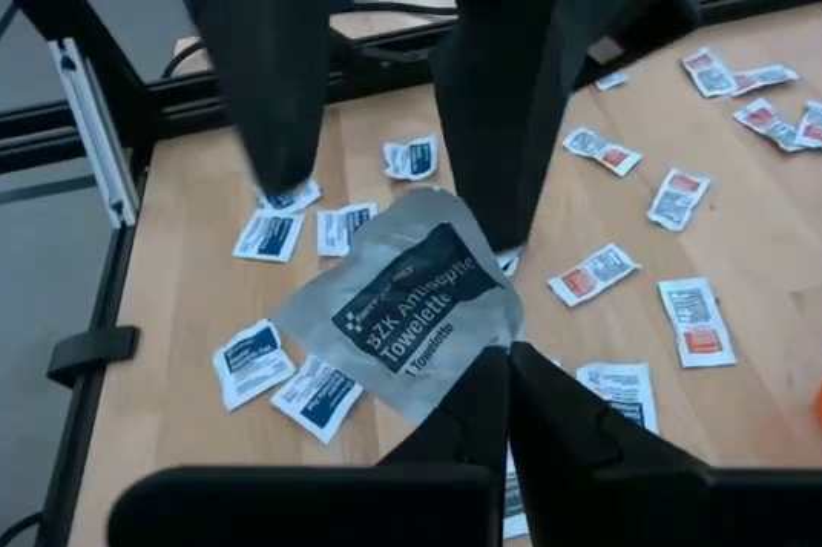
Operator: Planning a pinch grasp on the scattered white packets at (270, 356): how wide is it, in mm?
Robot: 47 millimeters
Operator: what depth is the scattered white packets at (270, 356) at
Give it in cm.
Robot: 33.6 centimeters
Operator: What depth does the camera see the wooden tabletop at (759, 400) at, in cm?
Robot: 28.9 centimeters
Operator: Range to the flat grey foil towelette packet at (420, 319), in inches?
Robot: 4.3 inches
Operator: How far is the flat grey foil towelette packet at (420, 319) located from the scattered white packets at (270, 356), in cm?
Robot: 25.8 centimeters
